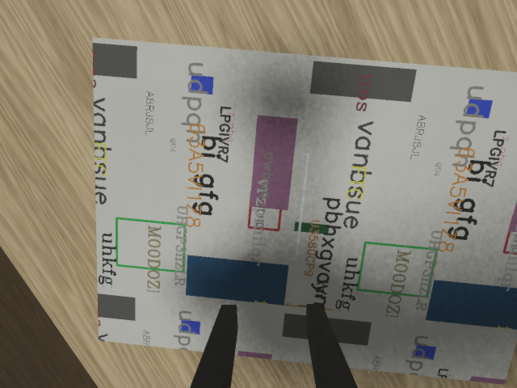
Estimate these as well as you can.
**Question:** left or right for the sheet of paper at pixel (307,205)
**Answer:** right

**Question:** Based on this wrist cam shot, is pixel (48,87) left of where the TCP is now?
**Answer:** yes

**Question:** where's pixel (398,105) from the tool tip, lateral vertical and depth
**Answer:** right 3.0 in / up 3.6 in / forward 3.2 in

**Question:** what move, relative to the hand itself, reaches pixel (409,218)
**Answer:** right 3.6 in / up 0.8 in / forward 3.1 in

**Question:** How far ahead, along the approach direction, is the sheet of paper at pixel (307,205) from the gripper fingers?
**Answer:** 3.2 in

**Question:** How much up or down, in gripper terms, separates the jaws' aim from the sheet of paper at pixel (307,205)?
**Answer:** up 1.1 in

**Question:** Robot, how far up or down in your own frame do you need to shift to line up with pixel (48,87)?
**Answer:** up 4.0 in

